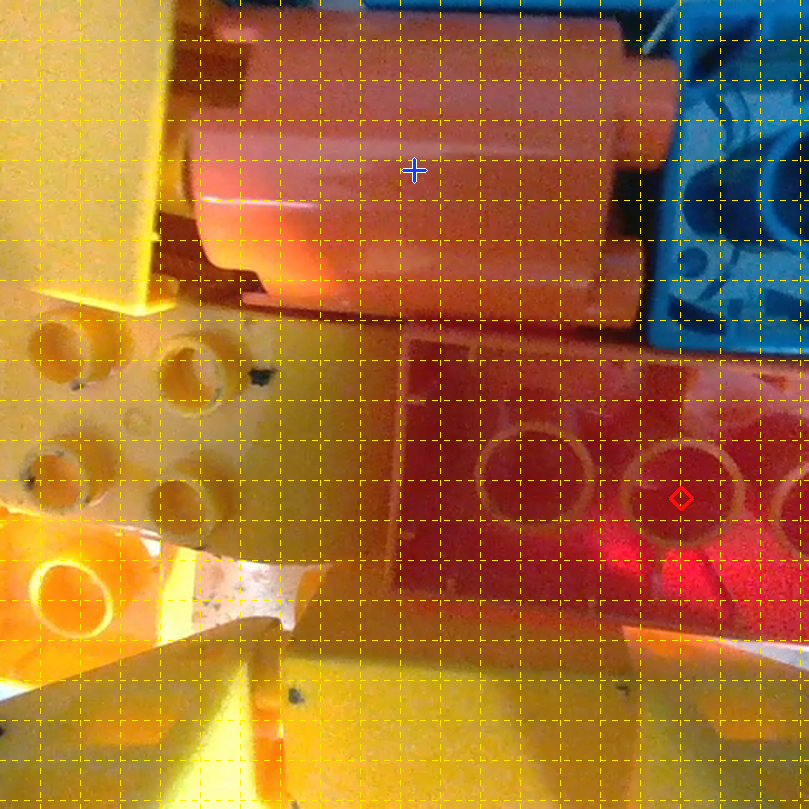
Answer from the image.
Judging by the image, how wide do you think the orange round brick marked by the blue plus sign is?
3.8 centimeters
